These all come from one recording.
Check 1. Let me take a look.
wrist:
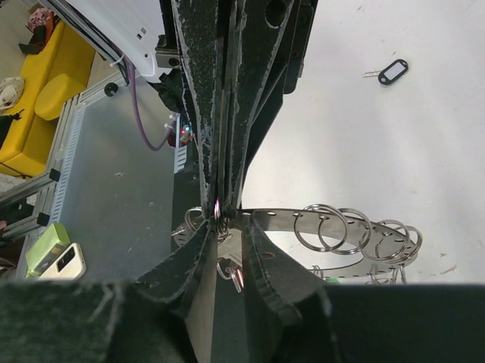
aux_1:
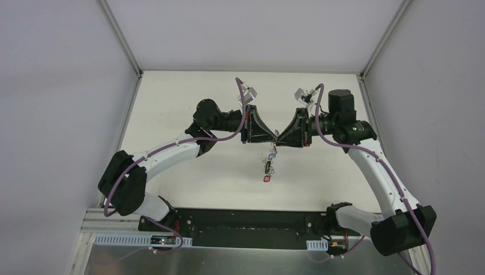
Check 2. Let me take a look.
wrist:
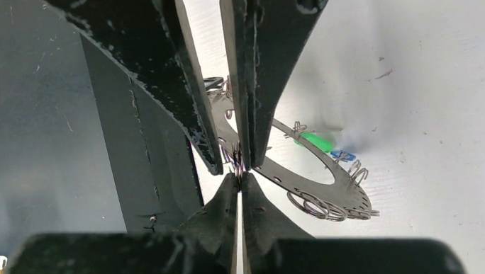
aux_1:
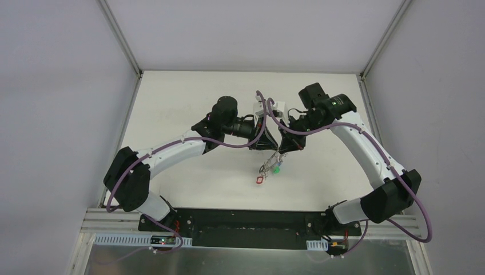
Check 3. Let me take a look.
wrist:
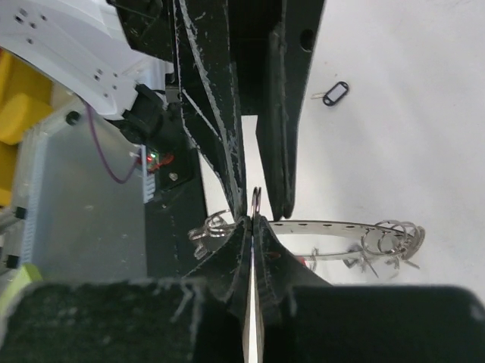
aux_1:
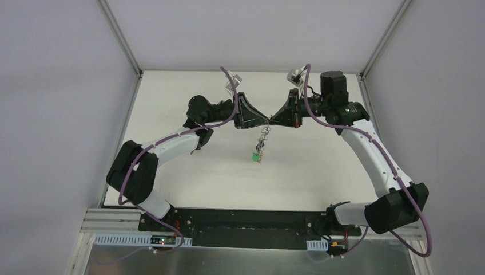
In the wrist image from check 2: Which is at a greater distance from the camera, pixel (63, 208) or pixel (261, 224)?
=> pixel (63, 208)
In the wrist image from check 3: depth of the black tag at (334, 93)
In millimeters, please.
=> 498 millimeters
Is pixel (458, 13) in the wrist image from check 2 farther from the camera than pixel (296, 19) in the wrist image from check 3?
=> yes
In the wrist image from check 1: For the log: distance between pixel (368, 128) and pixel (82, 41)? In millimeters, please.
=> 3036 millimeters
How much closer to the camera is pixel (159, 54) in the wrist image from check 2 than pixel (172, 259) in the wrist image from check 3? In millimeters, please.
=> 471 millimeters
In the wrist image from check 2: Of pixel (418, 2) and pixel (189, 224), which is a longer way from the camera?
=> pixel (418, 2)
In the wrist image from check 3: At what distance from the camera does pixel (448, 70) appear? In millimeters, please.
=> 433 millimeters
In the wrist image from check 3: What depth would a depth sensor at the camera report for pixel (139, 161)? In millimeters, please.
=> 677 millimeters
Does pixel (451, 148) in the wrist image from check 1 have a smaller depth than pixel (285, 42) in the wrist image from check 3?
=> no
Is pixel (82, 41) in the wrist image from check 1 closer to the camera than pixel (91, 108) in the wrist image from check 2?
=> no
